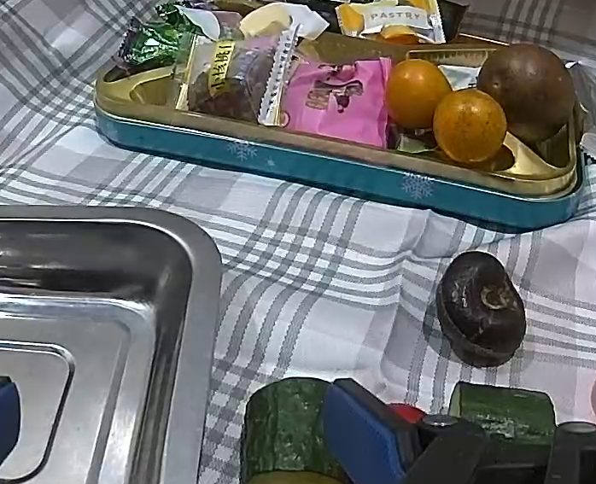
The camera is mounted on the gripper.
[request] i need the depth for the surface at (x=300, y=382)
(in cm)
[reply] 20.8 centimeters
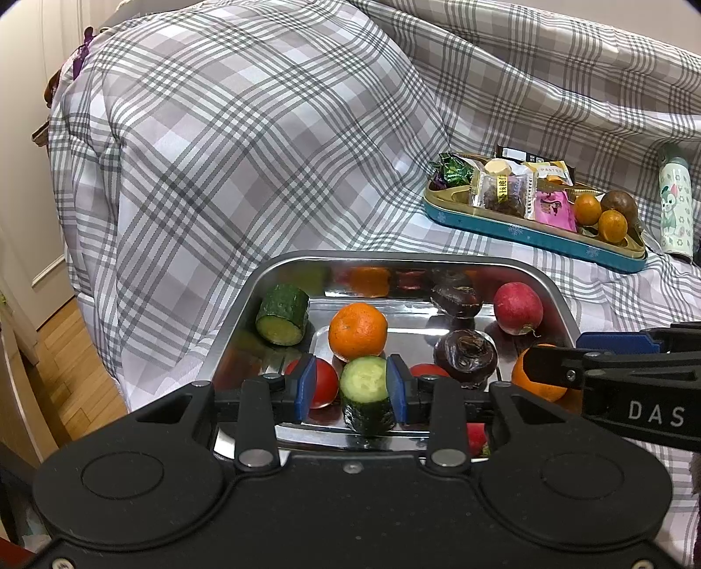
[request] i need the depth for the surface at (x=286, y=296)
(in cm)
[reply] 23.2 centimeters
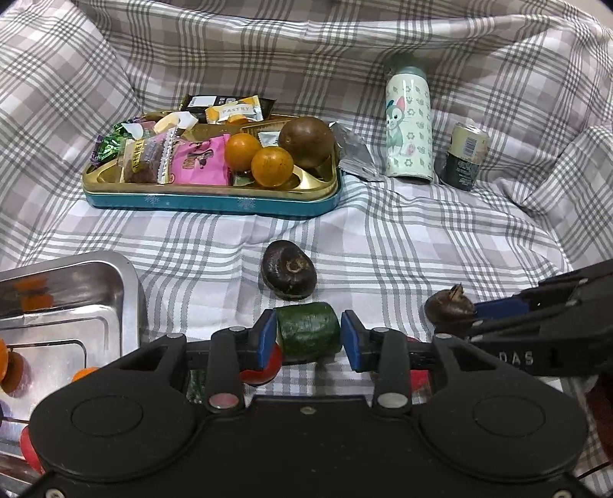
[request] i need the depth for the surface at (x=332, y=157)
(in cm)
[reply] 30.6 centimeters
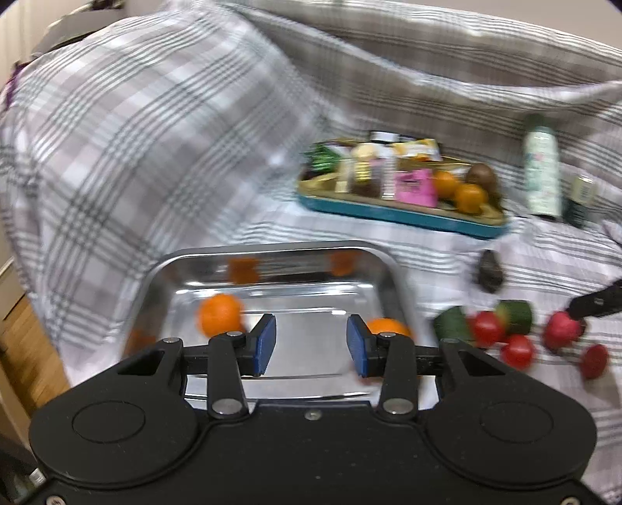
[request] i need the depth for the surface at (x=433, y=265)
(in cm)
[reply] 30.4 centimeters
